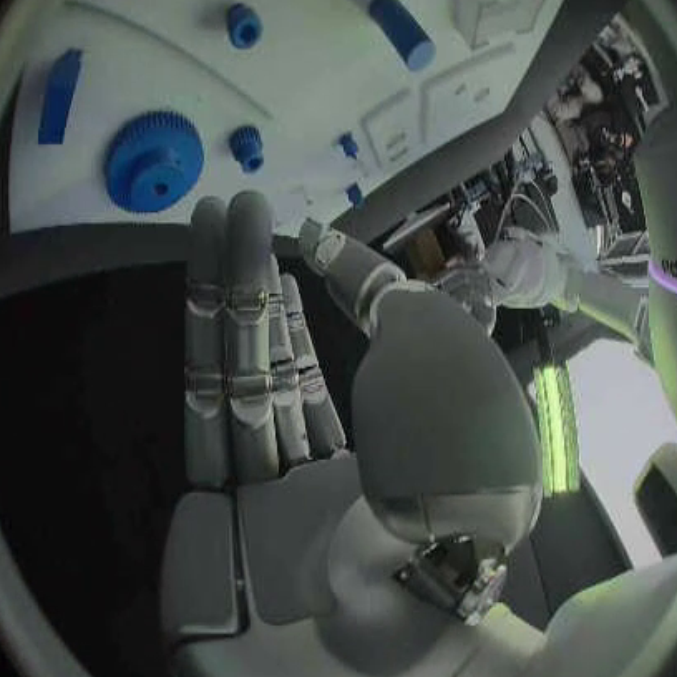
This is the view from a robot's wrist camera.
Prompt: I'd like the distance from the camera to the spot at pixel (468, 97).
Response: It's 163 mm away.

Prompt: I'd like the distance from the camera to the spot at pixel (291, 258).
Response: It's 439 mm away.

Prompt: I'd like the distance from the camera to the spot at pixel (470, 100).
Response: It's 171 mm away.

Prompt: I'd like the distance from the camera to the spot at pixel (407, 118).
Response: It's 175 mm away.

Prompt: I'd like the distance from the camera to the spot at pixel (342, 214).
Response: It's 365 mm away.

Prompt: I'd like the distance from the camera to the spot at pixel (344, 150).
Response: It's 181 mm away.

